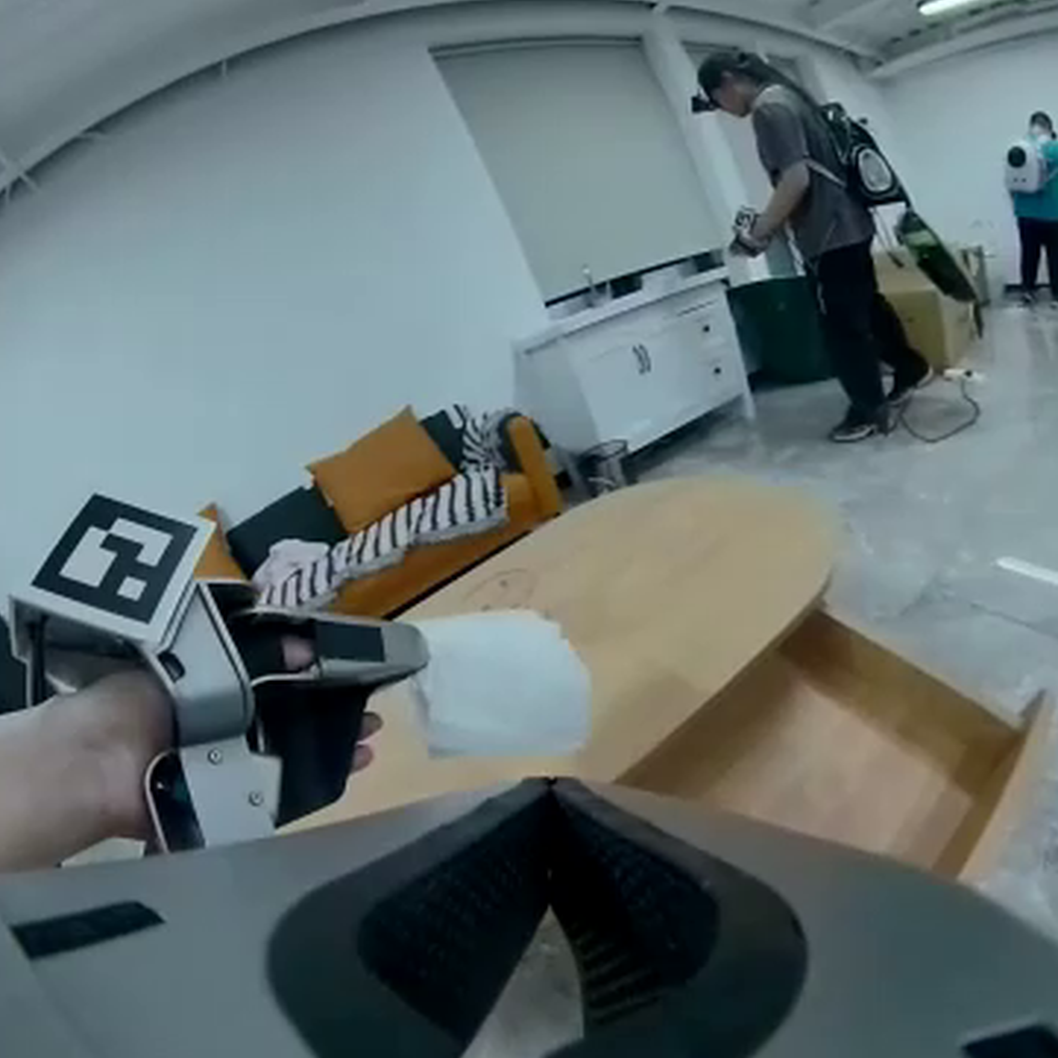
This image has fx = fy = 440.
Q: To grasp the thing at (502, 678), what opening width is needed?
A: About 0.099 m
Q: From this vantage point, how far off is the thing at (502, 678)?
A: About 0.243 m
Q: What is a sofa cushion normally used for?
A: It is used for comfort and support when sitting or lying down.
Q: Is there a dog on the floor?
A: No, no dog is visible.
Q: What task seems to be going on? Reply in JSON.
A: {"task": "moving a soft white item with a hand-held gripper, near an open drawer"}
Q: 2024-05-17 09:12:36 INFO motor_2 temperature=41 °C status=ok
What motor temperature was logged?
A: The logged motor temperature was 41 °C.
